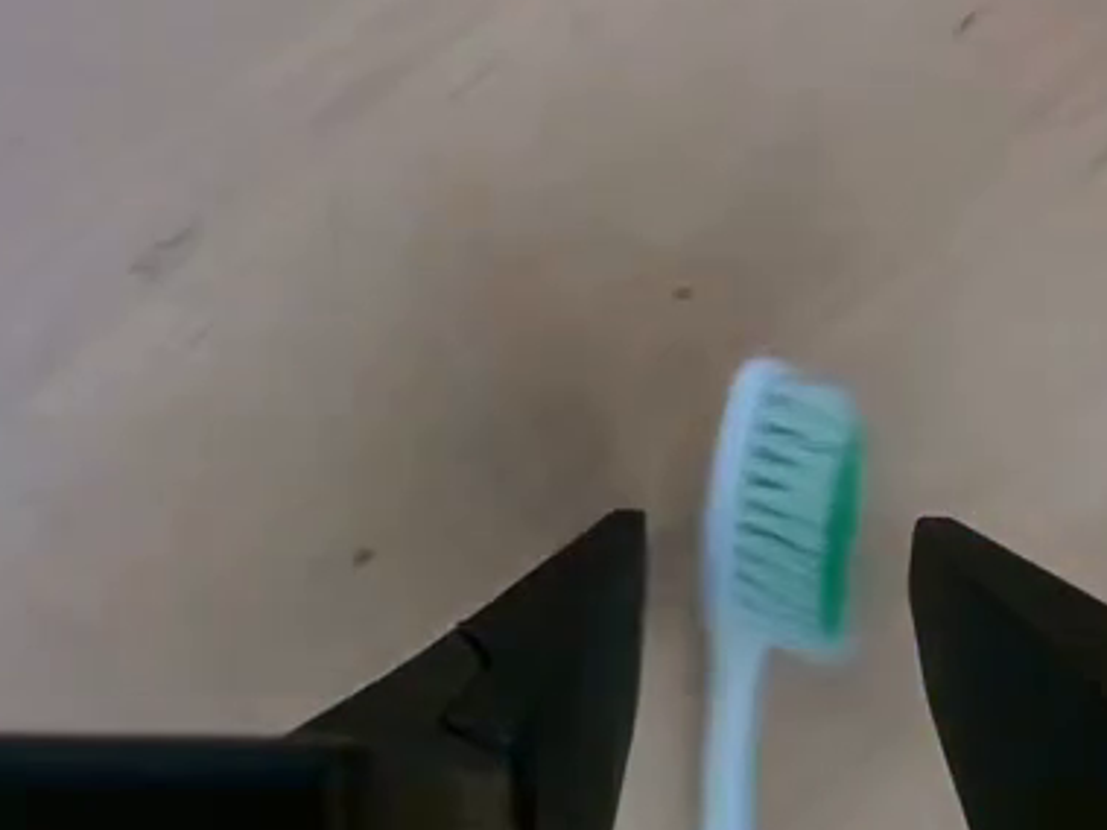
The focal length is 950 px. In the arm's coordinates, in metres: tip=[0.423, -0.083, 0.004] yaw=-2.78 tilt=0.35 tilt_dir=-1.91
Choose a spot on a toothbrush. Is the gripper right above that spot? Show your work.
Toothbrush: pixel (787, 457)
Going straight down, the gripper lands at: (770, 549)
Error right in the picture: about 0.002 m
Error up in the picture: about 0.011 m
Picture right, in the arm's axes = (cos(yaw), sin(yaw)) = (cos(-2.78), sin(-2.78)) = (-0.935, -0.354)
Picture up, in the arm's axes = (-sin(yaw), cos(yaw)) = (0.354, -0.935)
Move = error right * picture right + error up * picture up = 0.002 * (-0.935, -0.354) + 0.011 * (0.354, -0.935) = (0.002, -0.011) m
New position = tip + move = (0.423, -0.083) + (0.002, -0.011) = (0.425, -0.094) m
Length of the move = sqrt(0.002^2 + (-0.011)^2) = 0.011 m
Lined up (within 0.02 m)? 0.011 < 0.02, so yes
